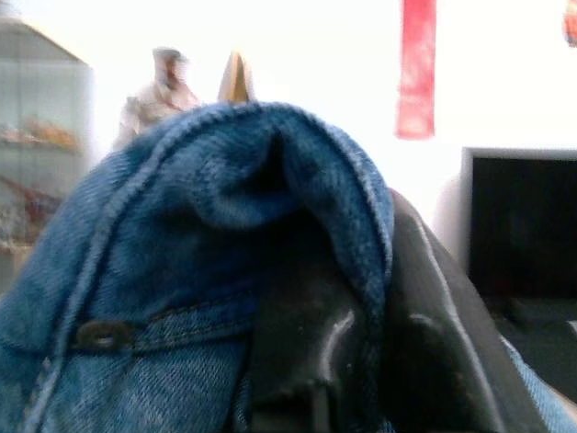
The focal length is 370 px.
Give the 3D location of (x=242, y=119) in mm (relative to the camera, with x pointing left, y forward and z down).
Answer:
(8, 65, -17)

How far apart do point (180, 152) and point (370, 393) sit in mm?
52

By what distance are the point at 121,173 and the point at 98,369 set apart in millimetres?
37

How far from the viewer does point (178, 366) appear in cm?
7.4

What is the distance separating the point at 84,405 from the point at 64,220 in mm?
35

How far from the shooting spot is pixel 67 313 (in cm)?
6.7

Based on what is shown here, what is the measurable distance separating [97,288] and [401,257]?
0.179ft

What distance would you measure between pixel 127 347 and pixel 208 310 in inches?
0.65

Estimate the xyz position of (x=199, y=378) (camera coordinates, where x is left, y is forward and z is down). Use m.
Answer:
(0.018, 0.074, 0.032)

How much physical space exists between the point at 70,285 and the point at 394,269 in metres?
0.057

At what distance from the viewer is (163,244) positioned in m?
0.069

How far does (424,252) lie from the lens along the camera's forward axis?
0.063m

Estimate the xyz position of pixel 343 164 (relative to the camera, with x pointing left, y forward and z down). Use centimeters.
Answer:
(-0.9, 5.9, -0.8)

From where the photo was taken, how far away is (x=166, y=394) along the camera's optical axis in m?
0.072

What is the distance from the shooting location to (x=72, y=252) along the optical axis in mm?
67

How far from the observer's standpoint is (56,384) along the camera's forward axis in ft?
0.226

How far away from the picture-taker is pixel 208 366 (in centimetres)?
7.5

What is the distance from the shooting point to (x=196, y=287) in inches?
2.98
